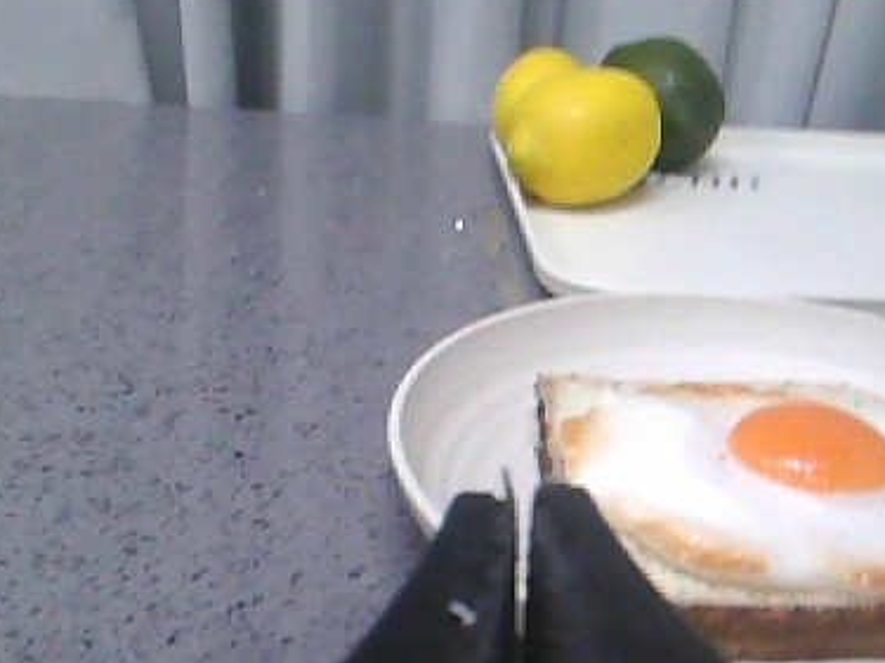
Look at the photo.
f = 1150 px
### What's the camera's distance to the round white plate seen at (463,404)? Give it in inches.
13 in

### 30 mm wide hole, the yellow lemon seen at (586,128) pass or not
no

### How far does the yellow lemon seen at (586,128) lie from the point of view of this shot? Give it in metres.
0.53 m

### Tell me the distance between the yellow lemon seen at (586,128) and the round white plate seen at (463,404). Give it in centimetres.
23 cm

